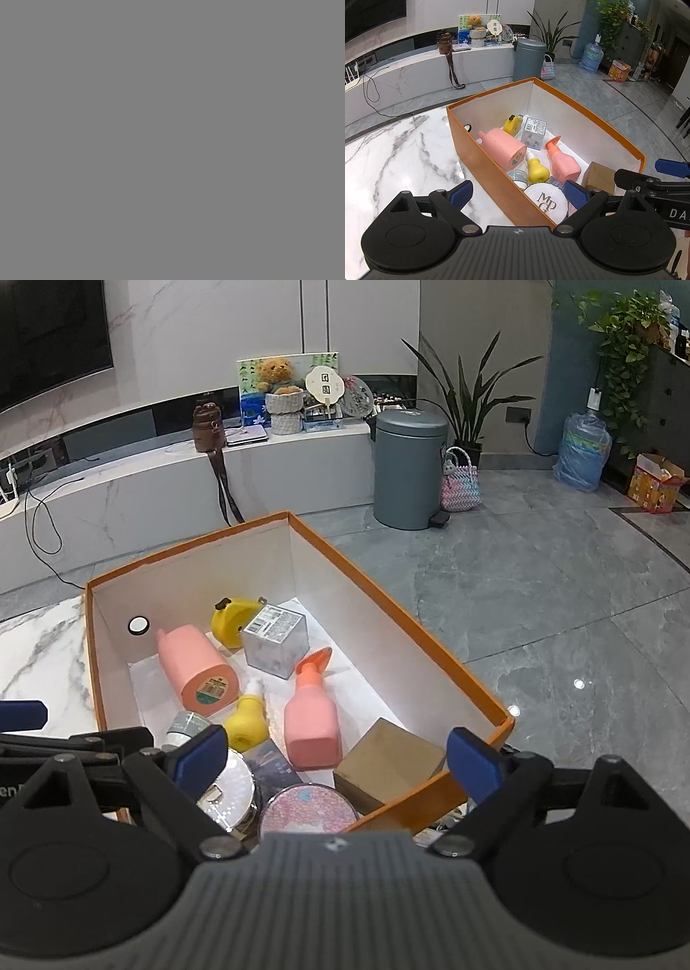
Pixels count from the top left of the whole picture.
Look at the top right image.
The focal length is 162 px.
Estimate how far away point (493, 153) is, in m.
0.286
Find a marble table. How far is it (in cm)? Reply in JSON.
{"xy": [399, 155], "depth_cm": 29.1}
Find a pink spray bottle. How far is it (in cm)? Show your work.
Position in the image: (562, 161)
Endpoints: (551, 168), (570, 155)
Size in pixels = √((570 - 551)² + (168 - 155)²) = 23 px
Actual size ≈ 4.3 cm
Depth = focal length × actual size / size in pixels = 162 × 4.3 / 23 = 30.3 cm
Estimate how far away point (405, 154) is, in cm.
29.5
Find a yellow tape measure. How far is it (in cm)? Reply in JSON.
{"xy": [513, 124], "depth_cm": 32.5}
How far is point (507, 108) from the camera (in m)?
0.345
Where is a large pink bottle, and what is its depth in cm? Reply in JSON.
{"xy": [502, 148], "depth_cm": 27.7}
